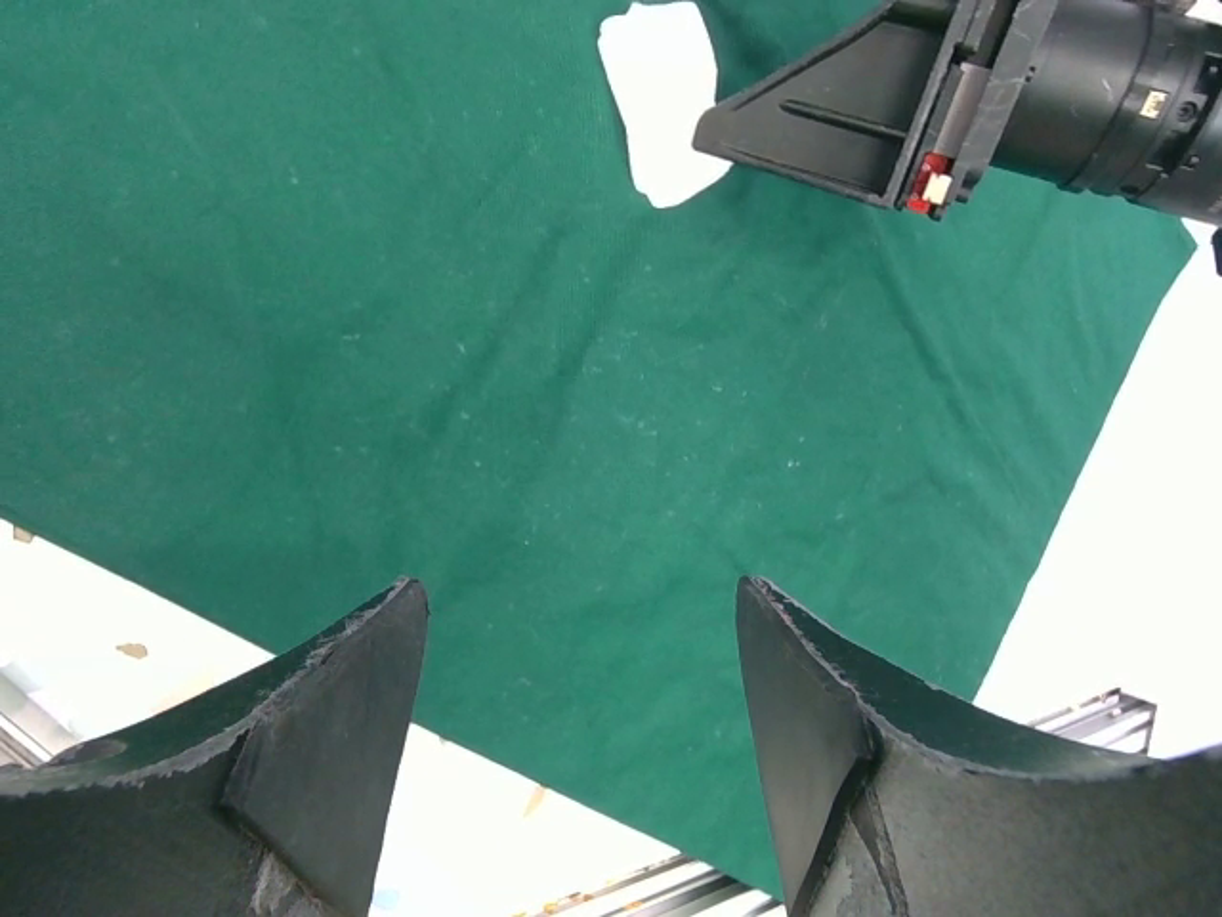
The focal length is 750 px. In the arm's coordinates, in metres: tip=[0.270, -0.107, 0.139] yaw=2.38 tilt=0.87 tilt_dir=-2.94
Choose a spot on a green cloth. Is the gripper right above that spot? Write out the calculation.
Green cloth: at (354, 319)
Spot straight below the gripper: (381, 485)
Offset right in the picture ≈ -0.007 m
Offset up in the picture ≈ 0.055 m
Picture right, in the arm's axes = (cos(yaw), sin(yaw)) = (cos(2.38), sin(2.38)) = (-0.724, 0.690)
Picture up, in the arm's axes = (-sin(yaw), cos(yaw)) = (-0.690, -0.724)
Move = offset right * picture right + offset up * picture up = -0.007 * (-0.724, 0.690) + 0.055 * (-0.690, -0.724) = (-0.033, -0.045) m
Goal = tip + move = (0.270, -0.107) + (-0.033, -0.045) = (0.237, -0.152) m
Length of the move = sqrt((-0.033)^2 + (-0.045)^2) = 0.056 m
Lined up (within 0.02 m)? 0.056 >= 0.02, so no
